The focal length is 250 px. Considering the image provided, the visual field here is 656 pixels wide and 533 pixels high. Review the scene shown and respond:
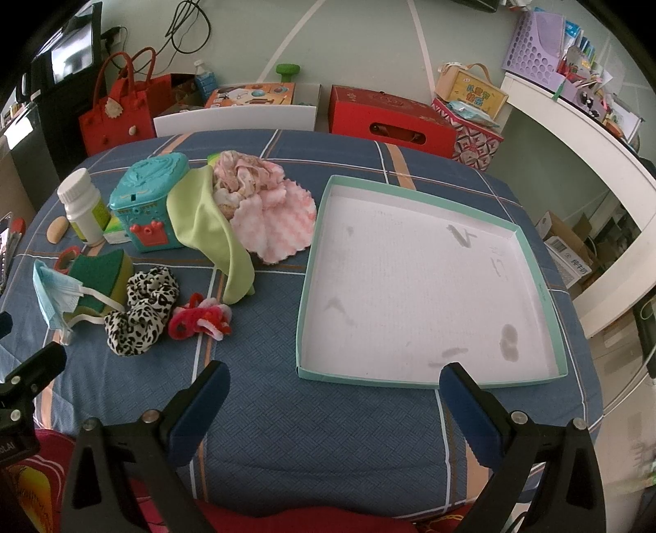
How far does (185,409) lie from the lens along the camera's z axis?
6.7 centimetres

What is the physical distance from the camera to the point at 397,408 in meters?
0.181

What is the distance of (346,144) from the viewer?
0.418 metres

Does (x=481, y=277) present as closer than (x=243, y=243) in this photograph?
No

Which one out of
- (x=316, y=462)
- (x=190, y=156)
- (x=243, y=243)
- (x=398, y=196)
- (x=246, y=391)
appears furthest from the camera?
(x=190, y=156)

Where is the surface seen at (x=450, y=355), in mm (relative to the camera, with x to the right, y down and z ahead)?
(110, 62, 210)

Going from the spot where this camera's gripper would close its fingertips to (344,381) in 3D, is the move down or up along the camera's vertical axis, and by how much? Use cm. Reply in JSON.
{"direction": "down", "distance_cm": 3.3}

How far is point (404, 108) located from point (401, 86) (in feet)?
0.637

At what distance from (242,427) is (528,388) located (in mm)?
282

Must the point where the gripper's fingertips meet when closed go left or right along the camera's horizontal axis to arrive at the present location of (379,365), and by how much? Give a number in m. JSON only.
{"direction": "right", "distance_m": 0.039}

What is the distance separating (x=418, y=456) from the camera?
0.520 feet

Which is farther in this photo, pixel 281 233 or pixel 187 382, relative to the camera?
pixel 281 233

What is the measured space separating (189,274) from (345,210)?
191 mm

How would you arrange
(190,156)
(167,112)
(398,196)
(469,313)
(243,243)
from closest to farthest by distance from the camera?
(243,243)
(469,313)
(398,196)
(190,156)
(167,112)

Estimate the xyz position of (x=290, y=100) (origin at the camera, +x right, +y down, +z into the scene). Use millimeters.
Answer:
(-100, -461, 484)

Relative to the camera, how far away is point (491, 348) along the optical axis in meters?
0.218

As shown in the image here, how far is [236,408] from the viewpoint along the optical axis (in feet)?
0.542

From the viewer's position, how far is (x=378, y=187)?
29.2 centimetres

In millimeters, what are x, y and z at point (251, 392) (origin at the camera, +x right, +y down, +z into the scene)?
(-61, 79, 174)

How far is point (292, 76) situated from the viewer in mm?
573

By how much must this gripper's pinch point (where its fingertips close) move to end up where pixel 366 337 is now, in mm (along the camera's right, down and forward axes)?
(28, 5, 83)

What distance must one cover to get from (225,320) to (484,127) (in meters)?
0.822

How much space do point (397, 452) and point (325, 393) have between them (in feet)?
0.246

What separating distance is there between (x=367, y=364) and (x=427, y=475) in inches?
4.32

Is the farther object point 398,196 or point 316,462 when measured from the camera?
point 398,196

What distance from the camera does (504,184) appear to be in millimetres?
457

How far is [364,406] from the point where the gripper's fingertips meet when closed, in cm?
7.8
